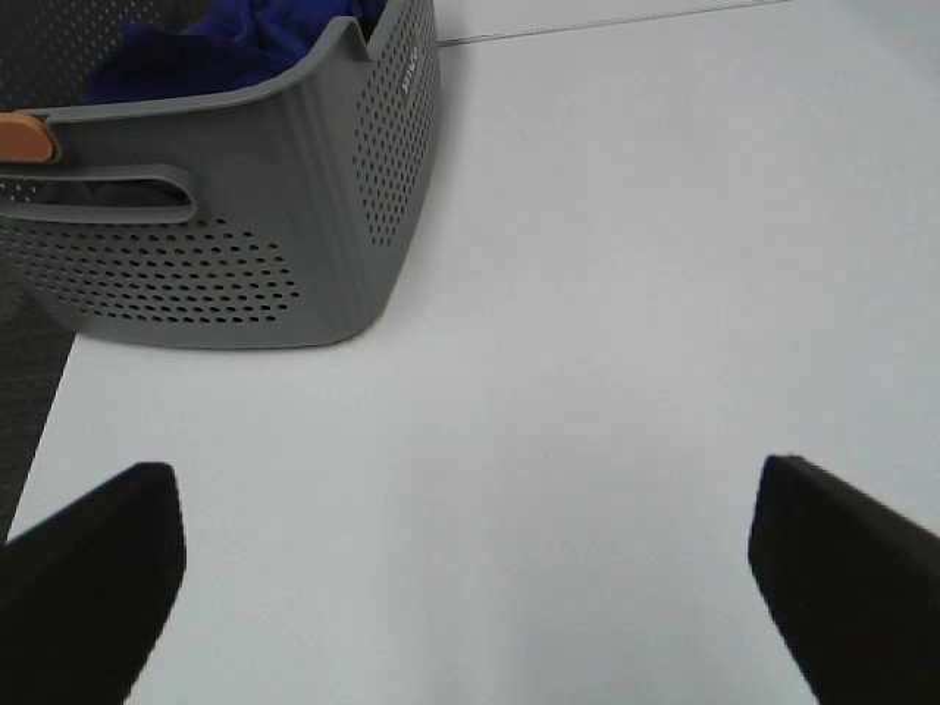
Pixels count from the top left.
Ignoring sideways offset, the dark grey perforated basket at pixel [295, 221] is ahead of the fingertips along the tool axis by 0.27 m.
The along-axis distance from the fingertips to the royal-blue towel at pixel [243, 44] works out to 0.42 m.
The royal-blue towel at pixel [243, 44] lies to the gripper's left.
To line the gripper up with the dark grey perforated basket at pixel [295, 221], it needs to move 0.08 m to the left.
